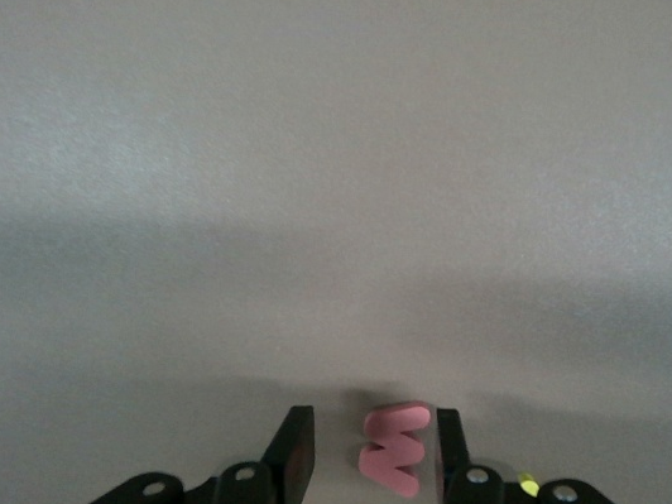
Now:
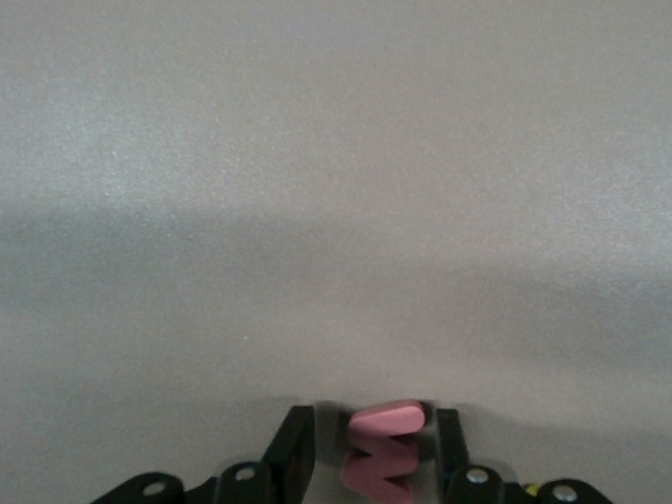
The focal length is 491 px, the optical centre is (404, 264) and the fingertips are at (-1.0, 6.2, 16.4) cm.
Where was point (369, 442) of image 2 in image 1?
[375, 433]
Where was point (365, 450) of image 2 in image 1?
[372, 440]
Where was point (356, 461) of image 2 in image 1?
[364, 451]
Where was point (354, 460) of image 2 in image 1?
[361, 449]
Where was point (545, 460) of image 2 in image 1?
[547, 454]
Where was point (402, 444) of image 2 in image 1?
[408, 436]
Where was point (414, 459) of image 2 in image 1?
[420, 450]
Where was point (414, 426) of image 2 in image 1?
[420, 422]
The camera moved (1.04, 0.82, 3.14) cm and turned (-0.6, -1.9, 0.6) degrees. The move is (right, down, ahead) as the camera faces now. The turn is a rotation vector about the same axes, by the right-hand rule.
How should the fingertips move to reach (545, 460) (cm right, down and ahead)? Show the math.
Match in image 1: (547, 454)
Lens distortion: too large to triangulate
Estimated depth ~ 16.3 cm
Right of the camera = (x - centre x) * depth / focal length = (545 - 404) * 16.3 / 491 = 4.7 cm
Down from the camera = (y - centre y) * depth / focal length = (460 - 264) * 16.3 / 491 = 6.5 cm
Offset = (right, down, depth) - fingertips = (4.7, 6.5, 16.3) - (-1.0, 6.2, 16.4) = (5.7, 0.3, -0.1) cm
Between the fingers? no
